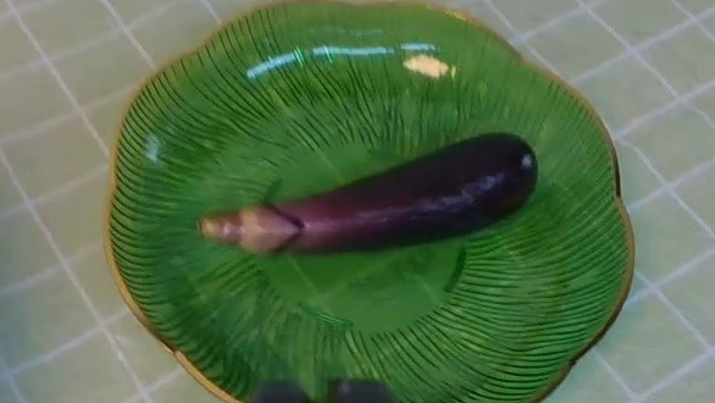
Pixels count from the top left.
**Estimate the camera's range to the spot at (548, 88).
A: 80.9 centimetres B: 114.9 centimetres C: 57.0 centimetres**
C

**Let me know the depth of the spot at (281, 93).
A: 57.9 centimetres B: 41.2 centimetres**
A

**Tell me the distance between the spot at (142, 397) and the spot at (71, 202).
A: 16.6 centimetres B: 23.3 centimetres C: 32.7 centimetres D: 11.8 centimetres**
D

